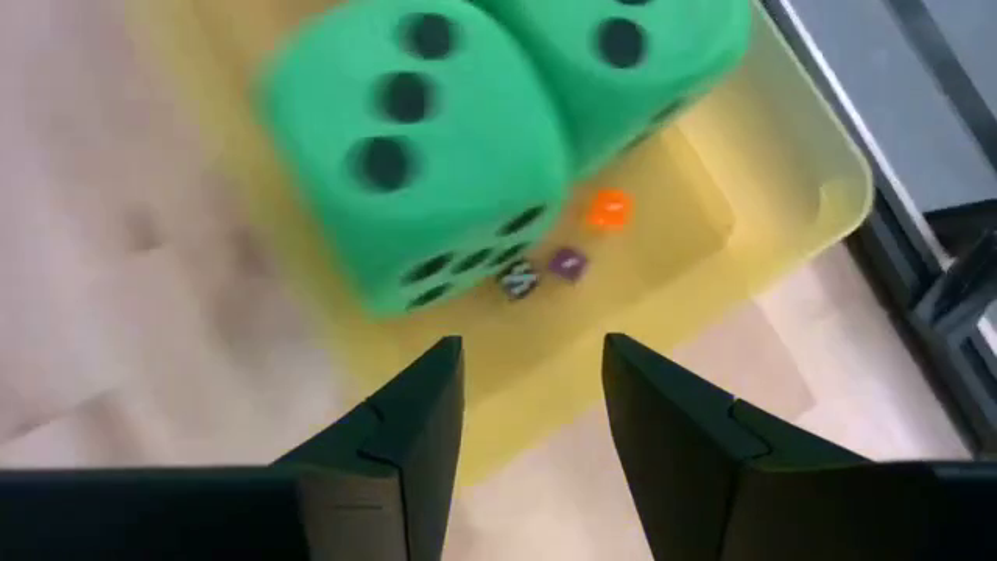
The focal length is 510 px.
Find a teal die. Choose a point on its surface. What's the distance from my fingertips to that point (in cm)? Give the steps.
Where the fingertips would meet: pixel (545, 366), depth ≈ 10.9 cm
Teal die: pixel (410, 114), depth ≈ 14.1 cm
Ahead = object depth - fingertip depth = 14.1 - 10.9 = 3.2 cm
Right of the fingertips ≈ -3.4 cm
Down from the fingertips ≈ -6.4 cm
Distance = √(ahead² + right² + down²) = √(3.2² + (-3.4)² + (-6.4)²) = 7.9 cm
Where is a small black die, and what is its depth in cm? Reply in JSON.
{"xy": [521, 278], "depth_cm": 22.5}
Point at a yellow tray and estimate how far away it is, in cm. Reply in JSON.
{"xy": [745, 181], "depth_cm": 23.9}
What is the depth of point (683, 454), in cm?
7.1
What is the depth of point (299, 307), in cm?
21.9
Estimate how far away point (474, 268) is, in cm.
17.9
